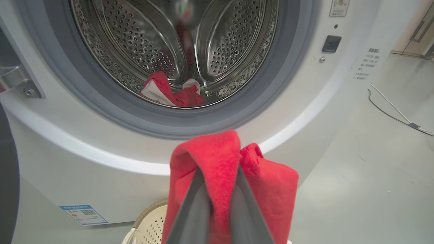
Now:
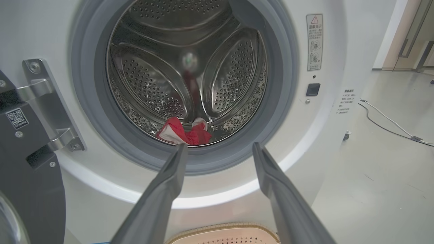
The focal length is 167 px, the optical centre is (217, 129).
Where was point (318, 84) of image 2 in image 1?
[338, 38]
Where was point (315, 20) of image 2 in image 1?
out of view
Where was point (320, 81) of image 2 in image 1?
[342, 34]
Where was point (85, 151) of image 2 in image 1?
[43, 99]
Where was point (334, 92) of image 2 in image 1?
[357, 50]
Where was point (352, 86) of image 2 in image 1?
[378, 45]
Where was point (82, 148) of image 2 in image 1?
[39, 95]
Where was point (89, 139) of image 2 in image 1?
[45, 84]
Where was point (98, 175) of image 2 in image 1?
[63, 130]
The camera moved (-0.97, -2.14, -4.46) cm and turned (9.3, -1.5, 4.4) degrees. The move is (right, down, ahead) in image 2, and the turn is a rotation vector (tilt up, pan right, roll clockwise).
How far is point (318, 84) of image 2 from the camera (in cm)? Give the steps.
In image 1: (338, 38)
Lens distortion: too large to triangulate
Depth by eye ≈ 25.5 cm
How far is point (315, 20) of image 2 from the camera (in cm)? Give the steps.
In image 1: out of view, so can't triangulate
Depth by eye ≈ 21.2 cm
